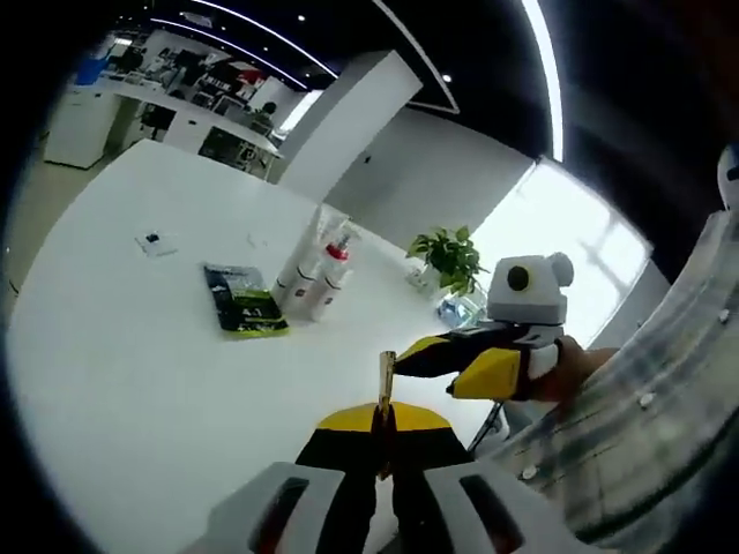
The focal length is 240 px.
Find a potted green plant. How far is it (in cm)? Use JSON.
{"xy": [447, 251], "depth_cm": 108.5}
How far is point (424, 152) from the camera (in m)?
2.82
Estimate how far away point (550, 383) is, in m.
0.18
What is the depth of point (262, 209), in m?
0.65
